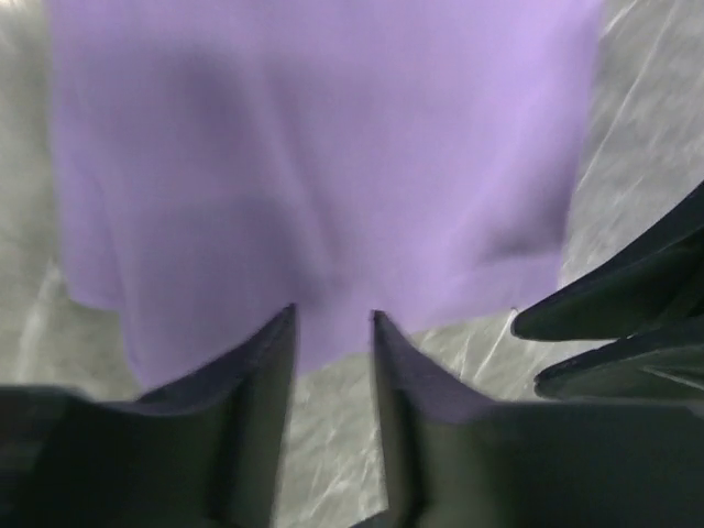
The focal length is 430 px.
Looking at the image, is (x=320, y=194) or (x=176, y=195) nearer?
(x=176, y=195)

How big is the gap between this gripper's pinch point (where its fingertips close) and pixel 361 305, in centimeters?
8.1

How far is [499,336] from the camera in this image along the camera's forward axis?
32.8cm

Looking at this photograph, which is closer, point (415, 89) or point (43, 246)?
point (43, 246)

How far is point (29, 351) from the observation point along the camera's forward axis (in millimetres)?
153

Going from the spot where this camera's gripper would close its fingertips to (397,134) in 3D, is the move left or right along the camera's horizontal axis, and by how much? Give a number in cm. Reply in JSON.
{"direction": "right", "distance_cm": 2.8}

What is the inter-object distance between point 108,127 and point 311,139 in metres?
0.075

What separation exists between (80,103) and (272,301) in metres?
0.104

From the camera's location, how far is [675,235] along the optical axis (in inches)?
6.29

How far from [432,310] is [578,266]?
0.168 meters

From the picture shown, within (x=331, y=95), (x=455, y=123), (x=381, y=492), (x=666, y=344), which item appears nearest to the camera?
(x=381, y=492)

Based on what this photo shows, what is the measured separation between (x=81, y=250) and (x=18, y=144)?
3.8 centimetres

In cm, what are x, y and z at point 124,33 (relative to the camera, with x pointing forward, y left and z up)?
(13.4, 7.1, 7.3)

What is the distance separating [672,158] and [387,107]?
33.0 centimetres

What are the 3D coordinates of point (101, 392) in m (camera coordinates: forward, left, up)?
(0.174, 0.101, -0.051)

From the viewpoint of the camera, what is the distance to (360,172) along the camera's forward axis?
19.7 centimetres

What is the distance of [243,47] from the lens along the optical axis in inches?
6.01

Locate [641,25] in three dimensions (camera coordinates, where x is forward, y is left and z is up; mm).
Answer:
(280, -192, 158)

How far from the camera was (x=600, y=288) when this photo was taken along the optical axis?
0.169m

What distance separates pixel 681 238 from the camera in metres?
0.158

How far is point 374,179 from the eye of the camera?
20.3 cm

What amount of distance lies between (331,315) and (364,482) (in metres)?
0.164

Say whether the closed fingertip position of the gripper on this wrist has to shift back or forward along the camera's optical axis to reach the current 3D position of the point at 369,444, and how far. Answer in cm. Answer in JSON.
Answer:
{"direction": "back", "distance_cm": 10.4}

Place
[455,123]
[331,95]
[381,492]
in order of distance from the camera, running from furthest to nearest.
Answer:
[455,123], [331,95], [381,492]

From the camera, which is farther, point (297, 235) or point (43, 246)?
point (297, 235)

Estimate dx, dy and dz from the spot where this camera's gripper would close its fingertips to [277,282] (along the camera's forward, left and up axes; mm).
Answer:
(46, 27, 11)

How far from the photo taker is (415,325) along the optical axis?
261 mm
